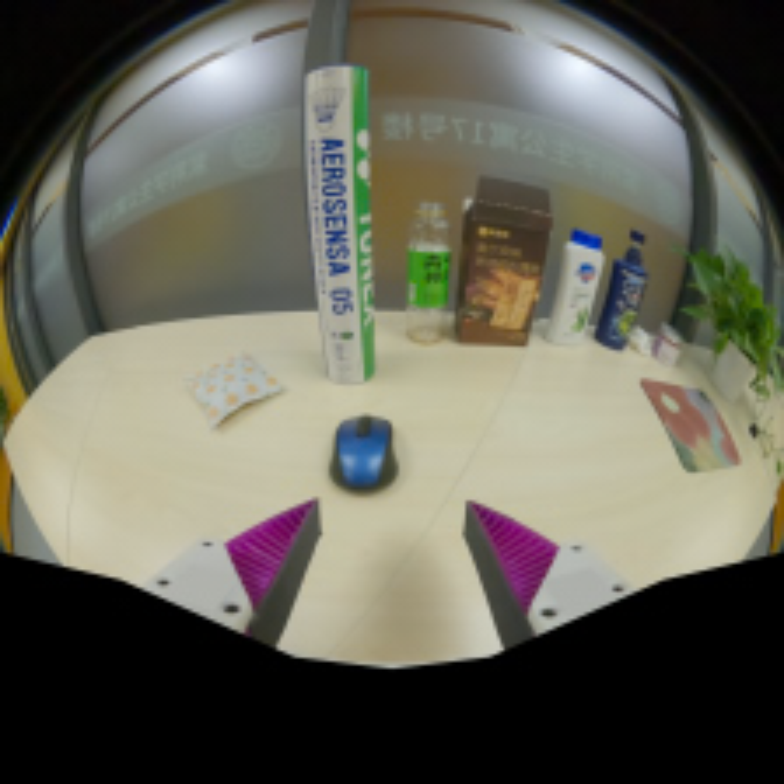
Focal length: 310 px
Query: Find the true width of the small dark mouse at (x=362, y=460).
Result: Approx. 5 cm
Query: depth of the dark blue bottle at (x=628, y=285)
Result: Approx. 39 cm
